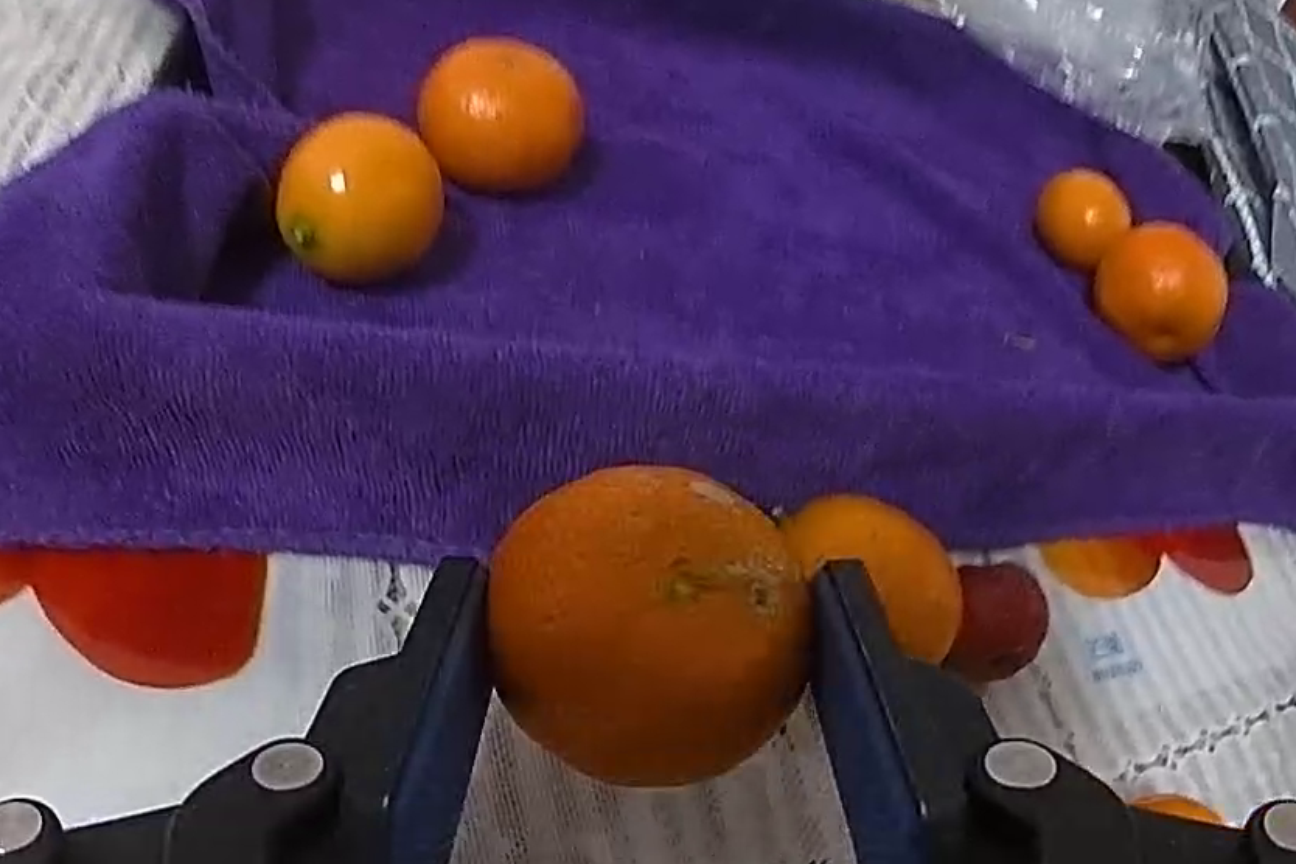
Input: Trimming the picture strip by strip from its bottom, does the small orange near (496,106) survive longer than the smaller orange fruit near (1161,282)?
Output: yes
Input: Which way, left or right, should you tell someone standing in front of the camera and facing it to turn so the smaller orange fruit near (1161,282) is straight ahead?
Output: left
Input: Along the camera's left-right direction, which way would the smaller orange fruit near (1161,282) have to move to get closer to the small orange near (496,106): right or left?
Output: left
